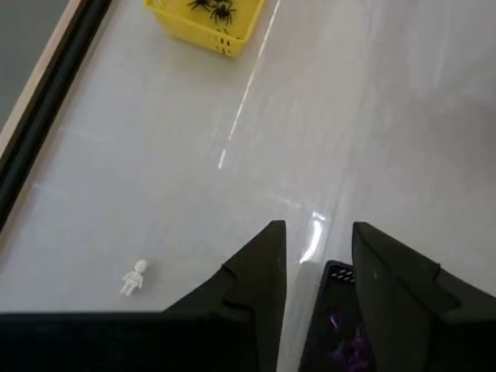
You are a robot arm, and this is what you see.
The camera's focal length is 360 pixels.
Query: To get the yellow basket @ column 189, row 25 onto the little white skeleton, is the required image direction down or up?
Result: Down.
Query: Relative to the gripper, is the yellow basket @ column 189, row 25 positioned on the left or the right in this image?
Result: Left.
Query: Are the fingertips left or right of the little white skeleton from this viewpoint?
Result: Right.
